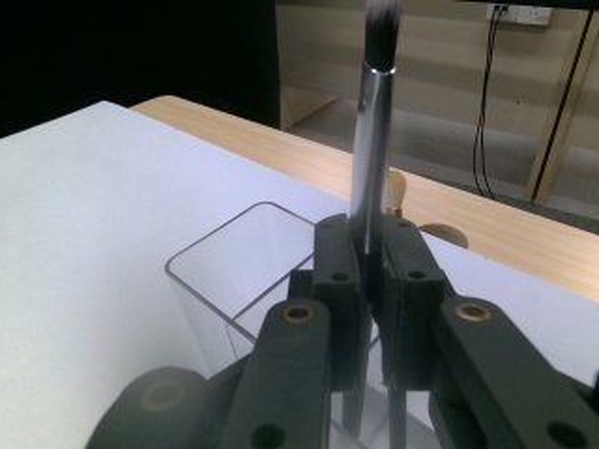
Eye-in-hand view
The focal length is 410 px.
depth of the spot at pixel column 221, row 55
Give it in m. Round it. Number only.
1.29

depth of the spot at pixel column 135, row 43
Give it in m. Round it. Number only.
1.15

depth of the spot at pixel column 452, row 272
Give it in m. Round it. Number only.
0.29

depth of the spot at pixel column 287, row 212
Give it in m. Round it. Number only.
0.20

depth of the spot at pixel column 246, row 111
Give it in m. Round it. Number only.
1.45

